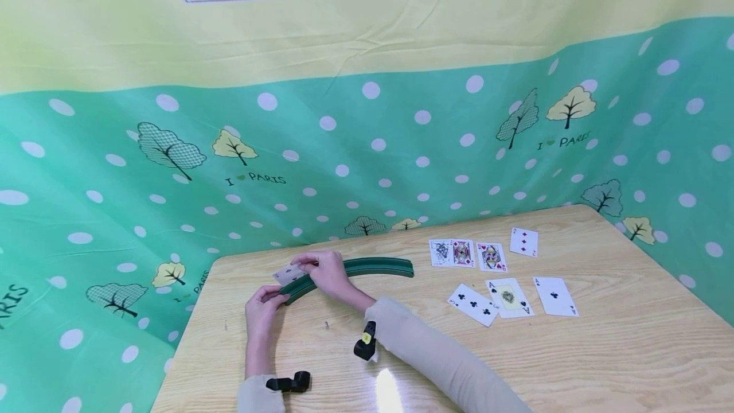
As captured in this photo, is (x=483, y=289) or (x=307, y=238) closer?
(x=483, y=289)

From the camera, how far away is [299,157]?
1.554 ft

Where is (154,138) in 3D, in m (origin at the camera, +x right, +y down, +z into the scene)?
(-0.345, -0.119, 0.425)

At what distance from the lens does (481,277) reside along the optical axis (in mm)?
574

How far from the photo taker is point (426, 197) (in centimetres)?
58.8

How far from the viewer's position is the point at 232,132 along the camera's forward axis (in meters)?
0.43

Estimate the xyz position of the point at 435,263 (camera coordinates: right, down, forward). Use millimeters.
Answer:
(148, 144, 611)

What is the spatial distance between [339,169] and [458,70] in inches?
10.34

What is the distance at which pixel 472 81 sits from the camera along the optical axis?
1.324 feet

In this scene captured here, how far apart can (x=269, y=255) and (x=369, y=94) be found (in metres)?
0.51

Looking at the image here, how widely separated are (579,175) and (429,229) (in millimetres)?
380

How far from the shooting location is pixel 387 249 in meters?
0.66

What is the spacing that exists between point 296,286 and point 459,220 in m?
0.44

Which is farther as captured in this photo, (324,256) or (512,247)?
(512,247)

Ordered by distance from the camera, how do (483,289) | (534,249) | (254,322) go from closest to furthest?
(254,322) < (483,289) < (534,249)

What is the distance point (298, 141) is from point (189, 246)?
1.368 ft

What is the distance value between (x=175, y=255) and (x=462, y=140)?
2.181 feet

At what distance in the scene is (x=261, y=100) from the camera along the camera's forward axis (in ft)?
1.27

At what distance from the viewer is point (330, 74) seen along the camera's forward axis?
1.261ft

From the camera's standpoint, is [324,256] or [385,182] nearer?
[324,256]

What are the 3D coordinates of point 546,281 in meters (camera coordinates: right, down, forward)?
(0.361, 0.169, 0.550)

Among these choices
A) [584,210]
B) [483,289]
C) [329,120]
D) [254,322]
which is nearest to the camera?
[329,120]

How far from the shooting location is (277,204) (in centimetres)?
57.4
